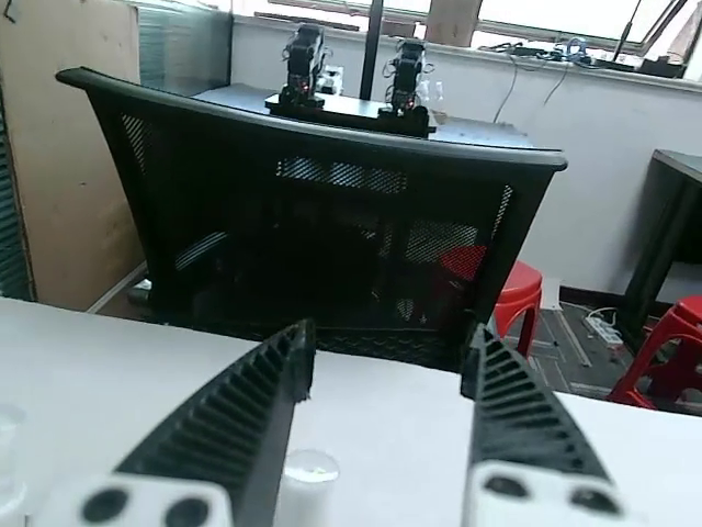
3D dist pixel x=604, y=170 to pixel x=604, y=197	11 cm.
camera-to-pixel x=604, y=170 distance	200 cm.
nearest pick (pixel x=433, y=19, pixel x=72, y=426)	Pixel x=72, y=426.
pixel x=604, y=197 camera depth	204 cm.
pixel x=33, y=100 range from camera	89 cm.
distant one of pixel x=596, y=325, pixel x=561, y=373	Pixel x=596, y=325.
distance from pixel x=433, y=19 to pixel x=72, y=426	191 cm.
